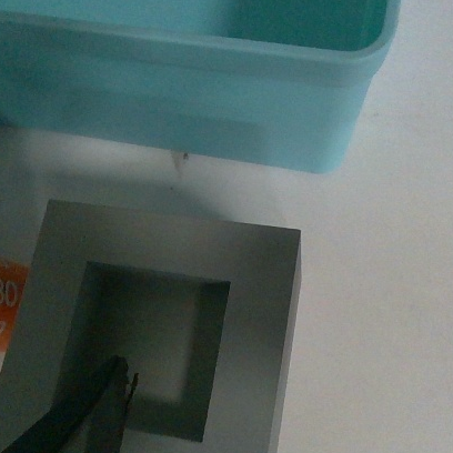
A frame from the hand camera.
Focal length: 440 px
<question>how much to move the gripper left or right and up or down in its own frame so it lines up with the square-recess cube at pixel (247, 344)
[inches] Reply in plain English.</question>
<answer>Move the gripper 0.4 inches to the left and 0.9 inches down.</answer>
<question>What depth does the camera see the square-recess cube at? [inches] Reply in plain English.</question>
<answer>Looks like 5.5 inches.</answer>
